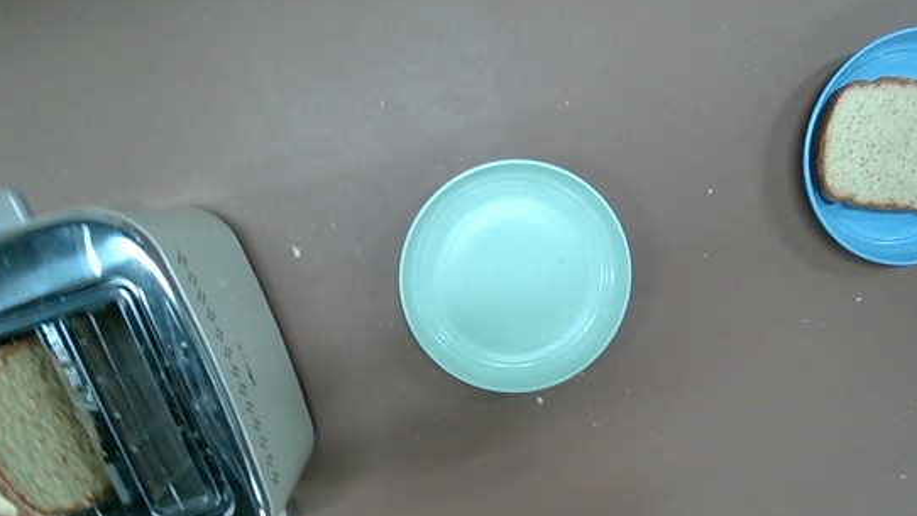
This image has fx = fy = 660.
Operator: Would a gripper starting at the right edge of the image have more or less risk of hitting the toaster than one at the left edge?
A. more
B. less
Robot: B
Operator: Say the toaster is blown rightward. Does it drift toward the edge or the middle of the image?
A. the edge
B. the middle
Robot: B
